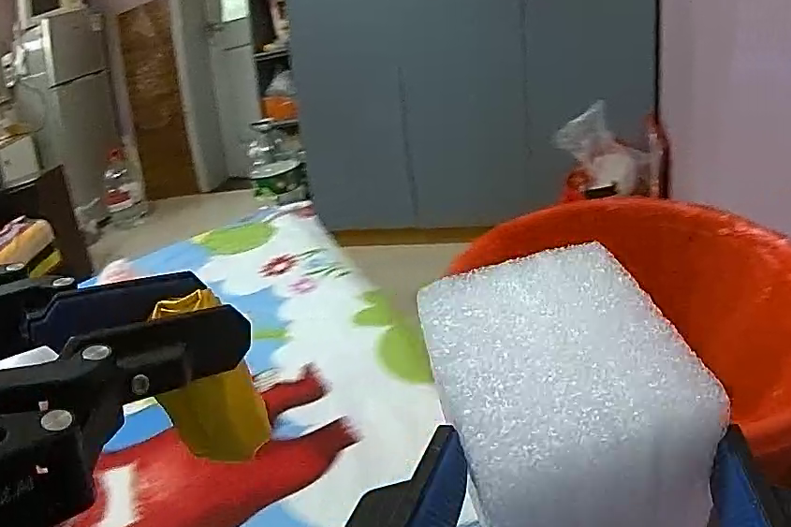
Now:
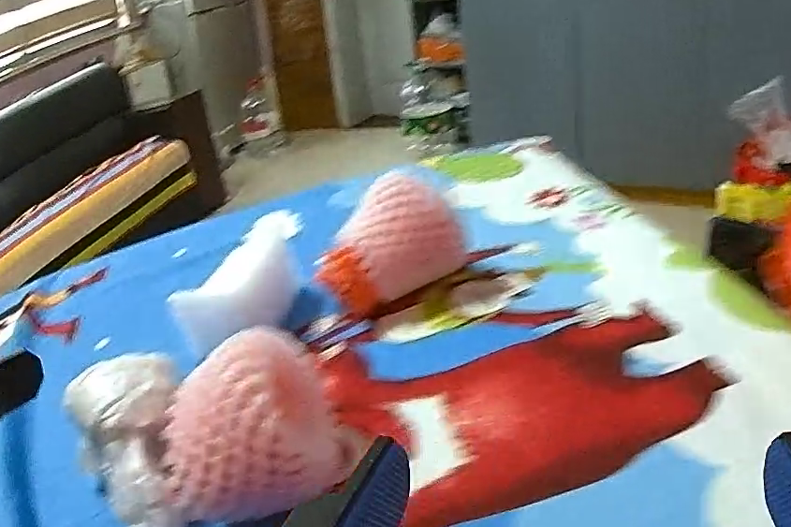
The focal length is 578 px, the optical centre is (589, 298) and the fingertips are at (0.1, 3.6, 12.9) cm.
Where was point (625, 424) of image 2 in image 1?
[257, 484]
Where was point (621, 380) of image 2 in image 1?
[267, 443]
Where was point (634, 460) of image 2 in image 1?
[252, 517]
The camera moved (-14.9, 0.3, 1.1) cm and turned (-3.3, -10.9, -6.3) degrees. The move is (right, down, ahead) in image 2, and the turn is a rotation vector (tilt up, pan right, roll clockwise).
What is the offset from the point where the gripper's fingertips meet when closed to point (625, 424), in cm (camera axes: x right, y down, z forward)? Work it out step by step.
In image 1: (257, 484)
Lens distortion: too large to triangulate
Depth ~ 27.5 cm
Right of the camera = (x - centre x) * depth / focal length = (625 - 589) * 27.5 / 578 = 1.7 cm
Down from the camera = (y - centre y) * depth / focal length = (424 - 298) * 27.5 / 578 = 6.0 cm
From the fingertips = (right, down, depth) - fingertips = (1.7, 6.0, 27.5) - (0.1, 3.6, 12.9) = (1.6, 2.4, 14.6) cm
Between the fingers? no
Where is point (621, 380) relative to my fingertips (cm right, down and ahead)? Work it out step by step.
In image 1: (267, 443)
Lens distortion: too large to triangulate
Depth ~ 30.3 cm
Right of the camera = (x - centre x) * depth / focal length = (621 - 589) * 30.3 / 578 = 1.7 cm
Down from the camera = (y - centre y) * depth / focal length = (380 - 298) * 30.3 / 578 = 4.3 cm
From the fingertips = (right, down, depth) - fingertips = (1.7, 4.3, 30.3) - (0.1, 3.6, 12.9) = (1.6, 0.7, 17.4) cm
Between the fingers? no
